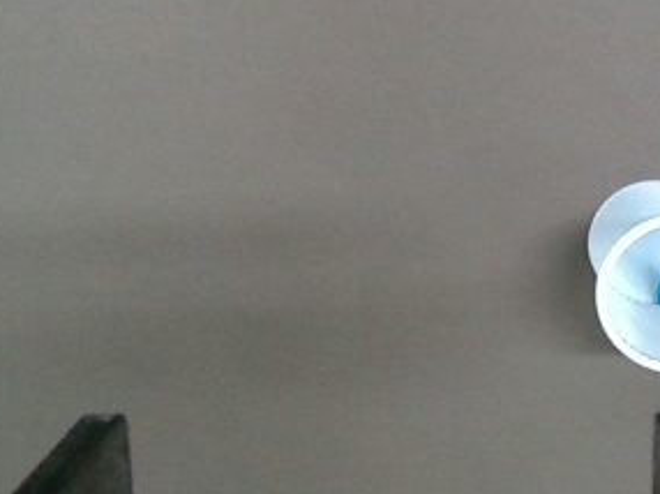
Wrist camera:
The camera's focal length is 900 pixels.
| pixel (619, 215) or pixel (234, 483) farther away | Pixel (234, 483) |
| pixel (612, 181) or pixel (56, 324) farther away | Pixel (56, 324) |
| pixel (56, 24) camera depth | 57.9 cm |
